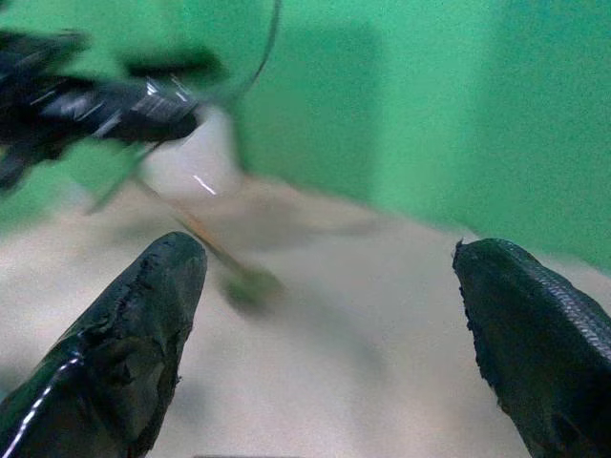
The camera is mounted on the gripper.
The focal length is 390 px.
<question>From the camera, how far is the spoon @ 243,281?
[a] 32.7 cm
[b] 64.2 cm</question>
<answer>[a] 32.7 cm</answer>
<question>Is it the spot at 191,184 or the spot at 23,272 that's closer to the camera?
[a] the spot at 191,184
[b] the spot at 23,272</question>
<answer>[b] the spot at 23,272</answer>
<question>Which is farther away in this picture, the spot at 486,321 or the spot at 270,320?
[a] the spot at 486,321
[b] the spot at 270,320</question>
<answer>[b] the spot at 270,320</answer>
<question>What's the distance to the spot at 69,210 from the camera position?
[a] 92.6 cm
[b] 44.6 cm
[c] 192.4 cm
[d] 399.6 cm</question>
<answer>[b] 44.6 cm</answer>
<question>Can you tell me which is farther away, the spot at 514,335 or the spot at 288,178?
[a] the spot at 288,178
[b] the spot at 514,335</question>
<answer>[a] the spot at 288,178</answer>
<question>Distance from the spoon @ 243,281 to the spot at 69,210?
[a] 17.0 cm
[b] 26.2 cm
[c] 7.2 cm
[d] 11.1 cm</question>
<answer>[b] 26.2 cm</answer>
